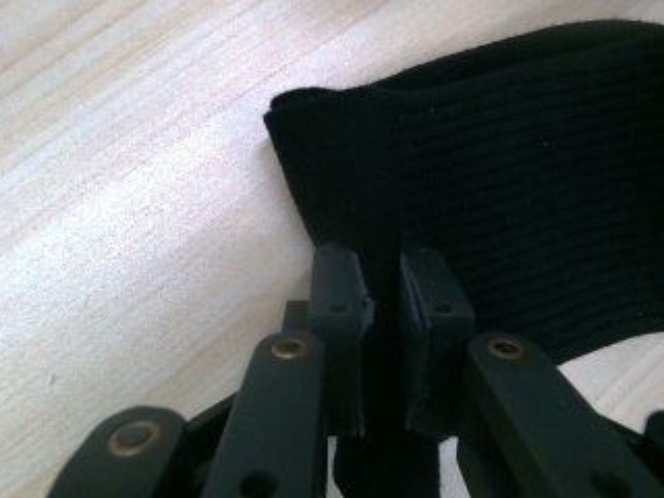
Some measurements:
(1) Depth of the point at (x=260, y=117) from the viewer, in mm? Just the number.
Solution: 114
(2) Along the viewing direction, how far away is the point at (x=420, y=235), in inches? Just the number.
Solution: 3.7
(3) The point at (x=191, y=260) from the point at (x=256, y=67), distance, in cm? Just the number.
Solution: 5.1
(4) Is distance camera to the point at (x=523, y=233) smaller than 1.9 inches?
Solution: nope
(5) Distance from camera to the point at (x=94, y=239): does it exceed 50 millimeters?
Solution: yep
